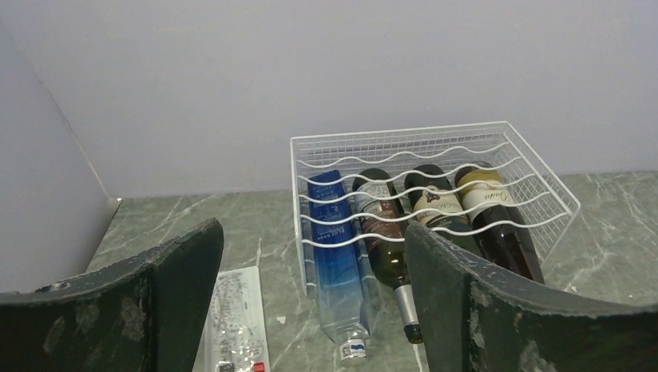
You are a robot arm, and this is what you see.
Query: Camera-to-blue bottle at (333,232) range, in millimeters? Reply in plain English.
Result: It's about 503 mm away.
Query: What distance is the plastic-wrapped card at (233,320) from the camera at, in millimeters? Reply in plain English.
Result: Roughly 485 mm.
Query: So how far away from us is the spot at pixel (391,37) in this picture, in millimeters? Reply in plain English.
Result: Estimated at 513 mm.
